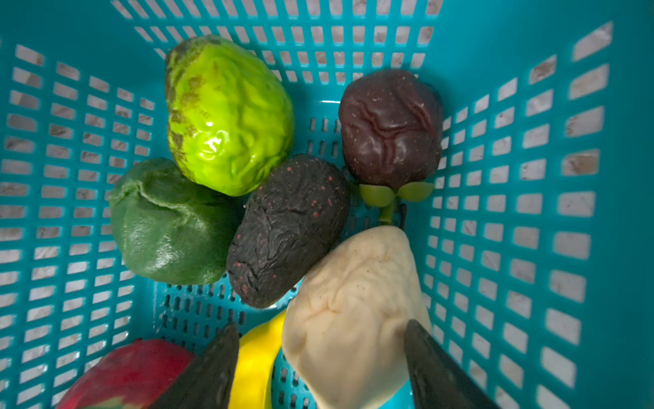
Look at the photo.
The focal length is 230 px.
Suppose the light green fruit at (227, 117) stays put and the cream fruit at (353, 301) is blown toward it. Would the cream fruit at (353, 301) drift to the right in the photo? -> no
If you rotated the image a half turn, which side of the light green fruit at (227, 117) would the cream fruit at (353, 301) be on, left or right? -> left
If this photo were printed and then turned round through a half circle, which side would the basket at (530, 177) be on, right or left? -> left
